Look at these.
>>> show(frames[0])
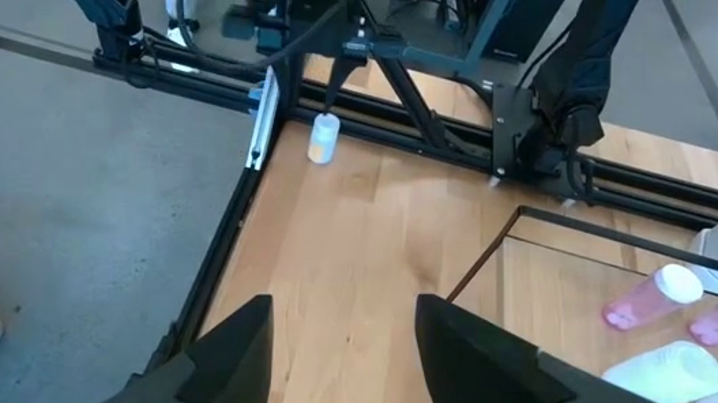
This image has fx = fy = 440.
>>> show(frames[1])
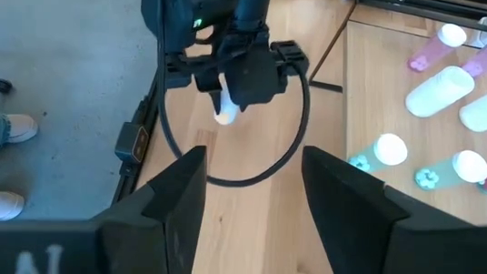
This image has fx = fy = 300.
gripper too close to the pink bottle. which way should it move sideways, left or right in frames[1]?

Left

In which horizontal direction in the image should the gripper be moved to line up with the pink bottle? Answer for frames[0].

Right

